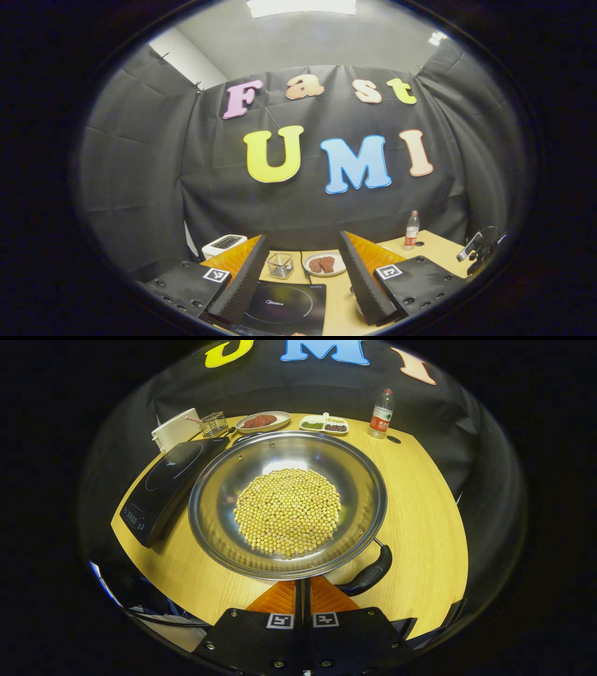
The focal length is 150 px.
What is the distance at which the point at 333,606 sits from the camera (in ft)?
0.28

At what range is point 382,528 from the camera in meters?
0.22

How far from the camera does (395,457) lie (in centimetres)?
33.7

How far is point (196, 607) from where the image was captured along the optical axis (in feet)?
0.49

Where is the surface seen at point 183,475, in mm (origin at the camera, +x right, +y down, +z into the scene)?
(-257, -90, 250)

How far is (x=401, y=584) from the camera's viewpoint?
158 mm

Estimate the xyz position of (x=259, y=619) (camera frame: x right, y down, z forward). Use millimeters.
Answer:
(-23, 71, 63)

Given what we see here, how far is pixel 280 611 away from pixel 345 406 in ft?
2.37

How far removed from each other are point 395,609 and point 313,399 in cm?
77.9

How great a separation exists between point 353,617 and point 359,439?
1.604 feet

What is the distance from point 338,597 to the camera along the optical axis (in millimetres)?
93

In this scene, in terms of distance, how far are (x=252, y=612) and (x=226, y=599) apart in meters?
0.14

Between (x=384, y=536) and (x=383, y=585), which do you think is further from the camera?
(x=384, y=536)

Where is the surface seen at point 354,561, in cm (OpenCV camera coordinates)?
(7.7, 8.0, 19.0)

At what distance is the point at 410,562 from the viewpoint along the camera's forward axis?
0.18 meters

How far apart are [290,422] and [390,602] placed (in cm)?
65.3

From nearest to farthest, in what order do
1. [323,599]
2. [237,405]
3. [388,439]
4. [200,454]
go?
[323,599], [200,454], [388,439], [237,405]

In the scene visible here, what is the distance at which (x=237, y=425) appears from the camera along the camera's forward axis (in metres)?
0.44

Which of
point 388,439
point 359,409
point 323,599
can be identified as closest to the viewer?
point 323,599

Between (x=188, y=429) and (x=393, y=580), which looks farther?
(x=188, y=429)

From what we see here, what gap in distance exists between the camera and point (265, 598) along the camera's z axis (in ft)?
0.31

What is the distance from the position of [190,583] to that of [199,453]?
0.34 m

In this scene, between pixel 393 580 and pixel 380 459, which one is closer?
pixel 393 580
